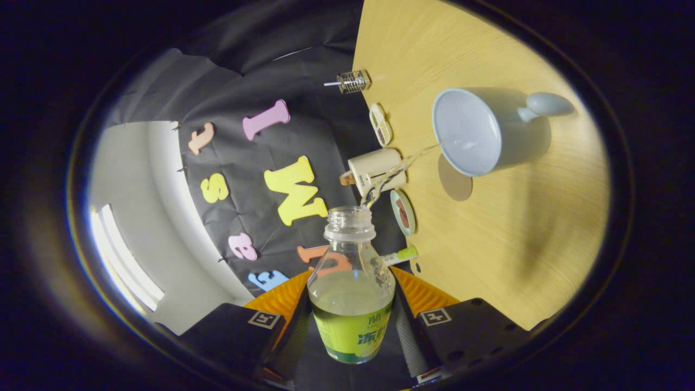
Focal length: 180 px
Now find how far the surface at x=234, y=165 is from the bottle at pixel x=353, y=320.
About 104.5 centimeters
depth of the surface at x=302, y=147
About 76.9 centimeters
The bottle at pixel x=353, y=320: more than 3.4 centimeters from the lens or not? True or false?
True
